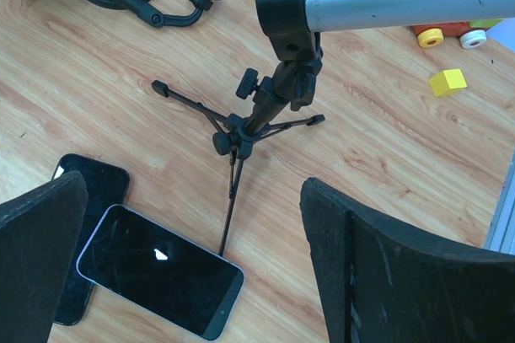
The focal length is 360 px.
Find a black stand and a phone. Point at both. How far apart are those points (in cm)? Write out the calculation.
Black stand: pixel (282, 89), depth ≈ 22.2 cm
Phone: pixel (139, 260), depth ≈ 33.0 cm
Difference in the image plane ≈ 17.8 cm
Depth difference = 33.0 − 22.2 = 10.8 cm
Total distance = √(difference in the image plane² + depth difference²) = √(17.8² + 10.8²) = 20.8 cm
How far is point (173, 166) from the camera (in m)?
0.377
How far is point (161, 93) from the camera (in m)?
0.391
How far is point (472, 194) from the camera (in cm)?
42.0
